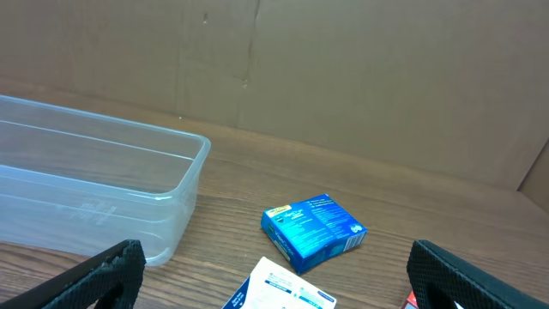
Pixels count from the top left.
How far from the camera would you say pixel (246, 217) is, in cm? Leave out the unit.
37.8
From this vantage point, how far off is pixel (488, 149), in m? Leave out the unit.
0.612
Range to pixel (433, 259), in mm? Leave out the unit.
79
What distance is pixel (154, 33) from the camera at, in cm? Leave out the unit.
57.5
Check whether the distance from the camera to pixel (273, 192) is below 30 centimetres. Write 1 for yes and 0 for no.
0
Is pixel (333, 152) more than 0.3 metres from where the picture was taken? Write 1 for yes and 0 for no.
1
